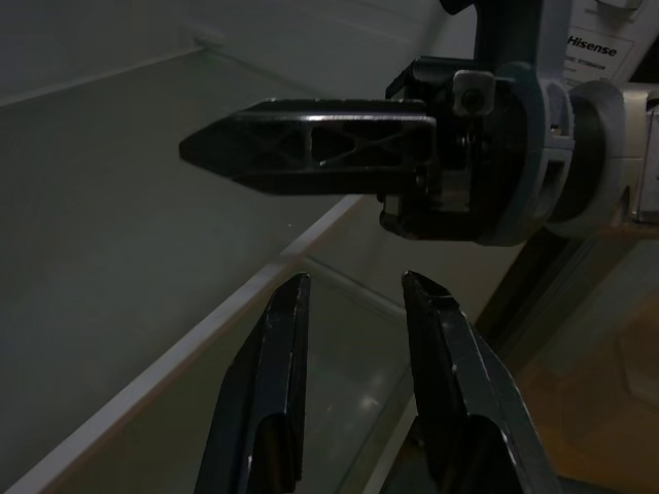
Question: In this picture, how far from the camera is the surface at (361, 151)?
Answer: 11.3 centimetres from the camera.

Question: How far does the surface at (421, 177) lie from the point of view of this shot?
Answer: That's 12.1 centimetres.

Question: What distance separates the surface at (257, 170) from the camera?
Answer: 11.4 centimetres from the camera.

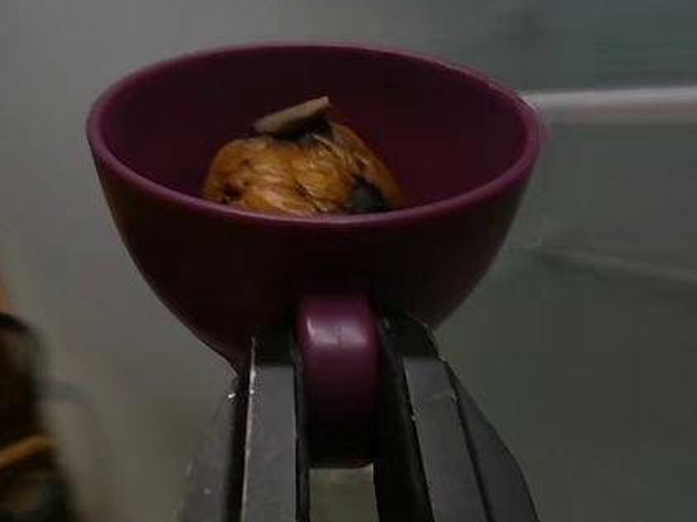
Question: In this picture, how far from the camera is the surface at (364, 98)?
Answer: 18.9 centimetres from the camera.

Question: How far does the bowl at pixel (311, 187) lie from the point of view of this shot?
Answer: That's 14.6 centimetres.

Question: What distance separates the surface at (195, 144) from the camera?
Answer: 17.9 centimetres from the camera.

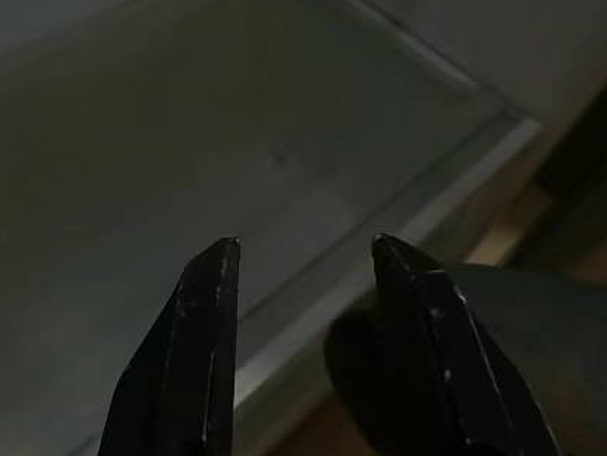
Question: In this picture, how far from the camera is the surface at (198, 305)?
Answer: 8.6 centimetres from the camera.

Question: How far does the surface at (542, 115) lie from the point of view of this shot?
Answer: That's 43.4 centimetres.

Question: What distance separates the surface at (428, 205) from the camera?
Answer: 39.8 centimetres from the camera.

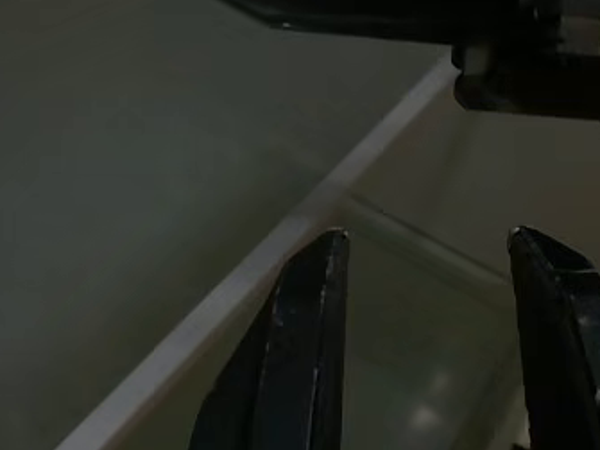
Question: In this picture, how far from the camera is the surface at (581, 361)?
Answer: 7.6 centimetres from the camera.

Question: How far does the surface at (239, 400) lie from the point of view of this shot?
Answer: That's 8.0 centimetres.

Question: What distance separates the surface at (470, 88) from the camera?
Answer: 13.8 centimetres from the camera.

